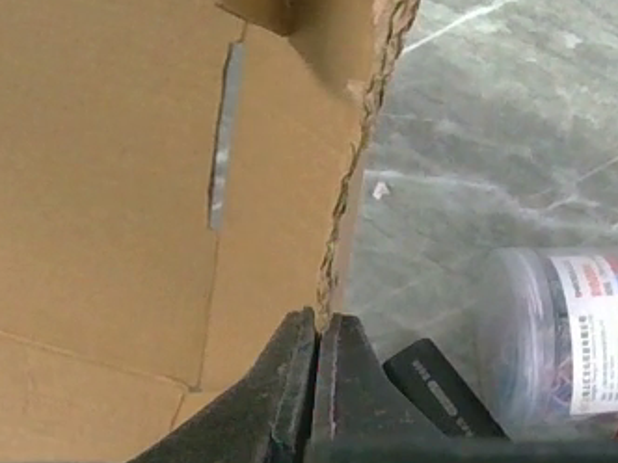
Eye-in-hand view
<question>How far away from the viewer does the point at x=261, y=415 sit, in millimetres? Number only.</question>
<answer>94</answer>
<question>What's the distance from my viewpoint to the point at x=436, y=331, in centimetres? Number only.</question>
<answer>30.2</answer>
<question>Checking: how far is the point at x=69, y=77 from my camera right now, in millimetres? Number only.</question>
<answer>234</answer>
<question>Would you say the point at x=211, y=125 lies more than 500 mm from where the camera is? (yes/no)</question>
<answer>No</answer>
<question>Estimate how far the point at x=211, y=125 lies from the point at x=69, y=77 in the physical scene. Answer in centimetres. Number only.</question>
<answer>4.2</answer>
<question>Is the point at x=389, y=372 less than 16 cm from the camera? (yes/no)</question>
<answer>No</answer>
